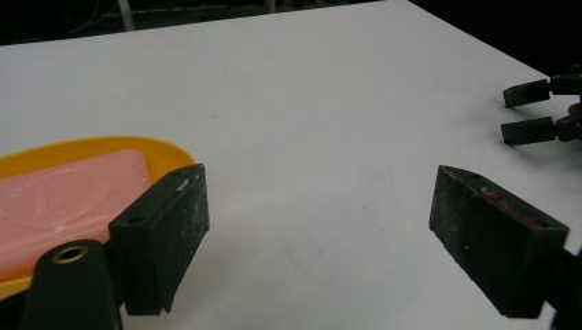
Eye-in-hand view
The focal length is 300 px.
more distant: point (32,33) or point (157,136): point (32,33)
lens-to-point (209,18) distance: 1615 millimetres
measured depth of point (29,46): 303 millimetres
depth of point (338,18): 455 millimetres
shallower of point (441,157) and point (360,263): point (360,263)
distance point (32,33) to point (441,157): 1671 millimetres
